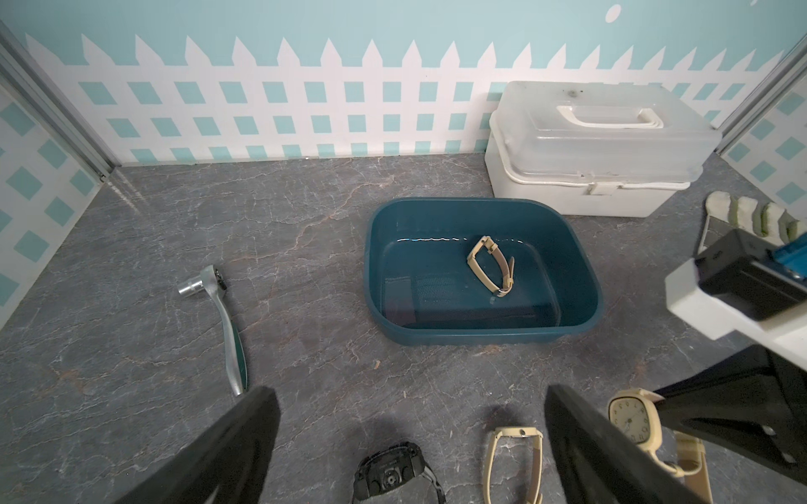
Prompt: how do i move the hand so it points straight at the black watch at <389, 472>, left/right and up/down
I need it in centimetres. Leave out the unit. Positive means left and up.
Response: [+1.4, -14.8]

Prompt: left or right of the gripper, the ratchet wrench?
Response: left

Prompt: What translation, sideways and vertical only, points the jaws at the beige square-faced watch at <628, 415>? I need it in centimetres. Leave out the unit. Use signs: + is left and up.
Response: [-16.2, -11.1]

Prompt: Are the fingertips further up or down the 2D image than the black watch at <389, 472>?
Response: up

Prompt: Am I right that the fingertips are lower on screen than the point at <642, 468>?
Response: no

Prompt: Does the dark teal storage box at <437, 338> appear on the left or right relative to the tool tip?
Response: right

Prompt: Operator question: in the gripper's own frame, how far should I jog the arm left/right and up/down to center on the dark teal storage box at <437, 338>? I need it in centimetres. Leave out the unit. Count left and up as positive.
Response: [-2.8, -10.8]

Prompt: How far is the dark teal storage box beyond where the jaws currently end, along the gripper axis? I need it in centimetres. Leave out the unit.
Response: 13.8

